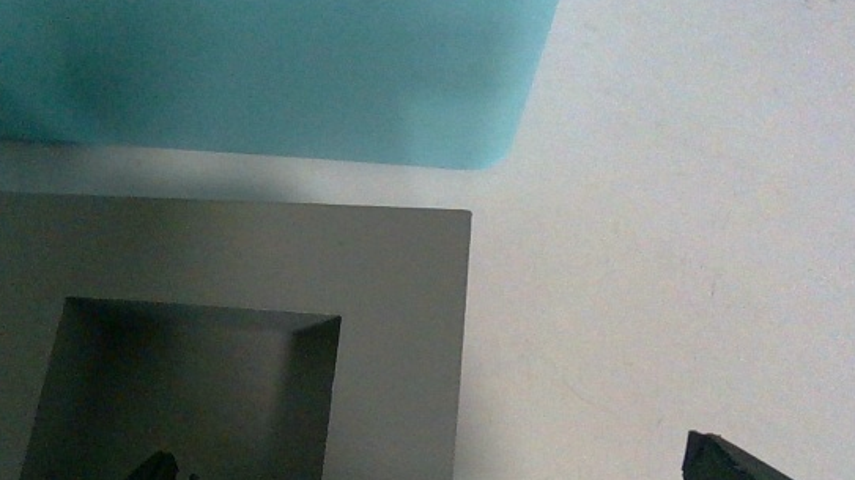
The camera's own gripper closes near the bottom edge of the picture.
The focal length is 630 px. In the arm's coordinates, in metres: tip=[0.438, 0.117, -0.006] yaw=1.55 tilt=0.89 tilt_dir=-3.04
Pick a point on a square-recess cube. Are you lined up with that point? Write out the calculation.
Square-recess cube: pixel (394, 406)
Spot straight below the gripper: (404, 458)
Offset right in the picture ≈ -0.001 m
Offset up in the picture ≈ 0.008 m
Picture right, in the arm's axes = (cos(yaw), sin(yaw)) = (cos(1.55), sin(1.55)) = (0.021, 1.000)
Picture up, in the arm's axes = (-sin(yaw), cos(yaw)) = (-1.000, 0.021)
Move = offset right × picture right + offset up × picture up = -0.001 × (0.021, 1.000) + 0.008 × (-1.000, 0.021) = (-0.008, -0.001) m
Target = tip + move = (0.438, 0.117) + (-0.008, -0.001) = (0.430, 0.116) m
Length of the move = √((-0.008)² + (-0.001)²) = 0.008 m
Lined up (within 0.02 m)? 0.008 < 0.02, so yes
